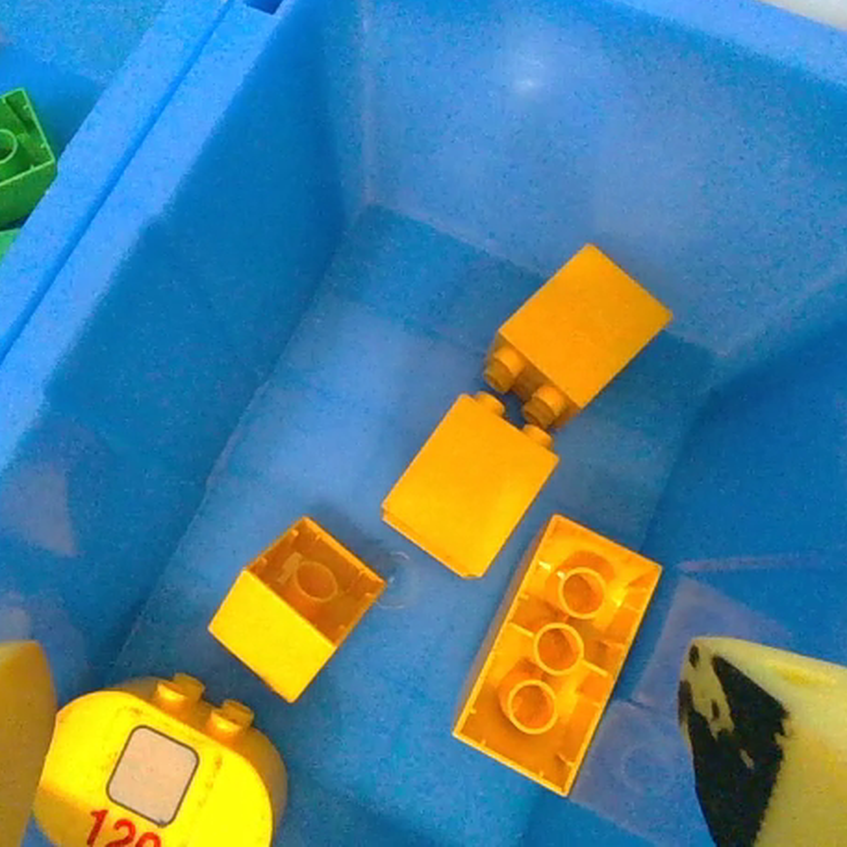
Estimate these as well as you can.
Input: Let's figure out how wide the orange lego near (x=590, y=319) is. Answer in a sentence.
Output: The true width of the orange lego near (x=590, y=319) is 0.031 metres.
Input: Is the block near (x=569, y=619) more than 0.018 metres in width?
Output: Yes
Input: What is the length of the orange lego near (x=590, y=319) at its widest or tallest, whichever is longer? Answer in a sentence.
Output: The real-world length of the orange lego near (x=590, y=319) comes to approximately 0.046 metres.
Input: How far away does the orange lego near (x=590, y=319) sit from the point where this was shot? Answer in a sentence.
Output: The camera depth at the orange lego near (x=590, y=319) is 0.201 metres.
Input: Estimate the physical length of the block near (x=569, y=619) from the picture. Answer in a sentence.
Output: The estimate for the length of the block near (x=569, y=619) is 0.063 metres.
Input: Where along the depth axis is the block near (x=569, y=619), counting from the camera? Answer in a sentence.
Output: The z-distance from the camera to the block near (x=569, y=619) is 0.196 metres.
